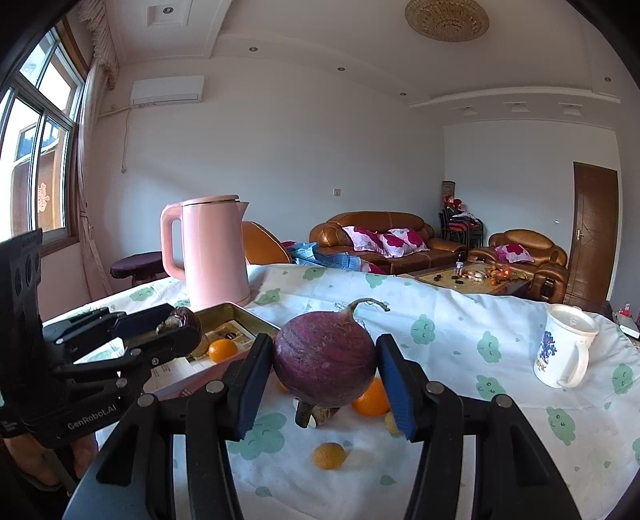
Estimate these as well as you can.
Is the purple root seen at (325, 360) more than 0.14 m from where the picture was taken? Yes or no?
no
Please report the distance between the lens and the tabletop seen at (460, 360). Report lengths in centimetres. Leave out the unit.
30.1
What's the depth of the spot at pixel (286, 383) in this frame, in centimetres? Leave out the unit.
10.1
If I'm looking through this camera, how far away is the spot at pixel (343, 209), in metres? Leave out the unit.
3.113
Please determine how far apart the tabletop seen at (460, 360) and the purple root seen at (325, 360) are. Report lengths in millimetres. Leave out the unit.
299
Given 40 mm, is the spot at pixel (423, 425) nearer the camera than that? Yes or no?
no
